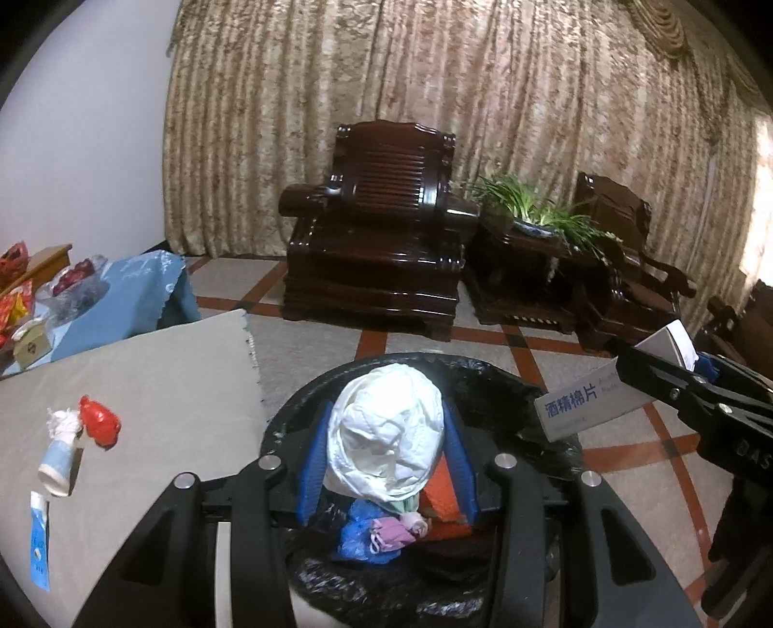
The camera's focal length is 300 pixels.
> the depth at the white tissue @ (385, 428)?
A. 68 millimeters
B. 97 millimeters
B
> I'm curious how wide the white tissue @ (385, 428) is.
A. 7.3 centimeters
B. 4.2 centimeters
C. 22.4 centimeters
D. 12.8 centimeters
B
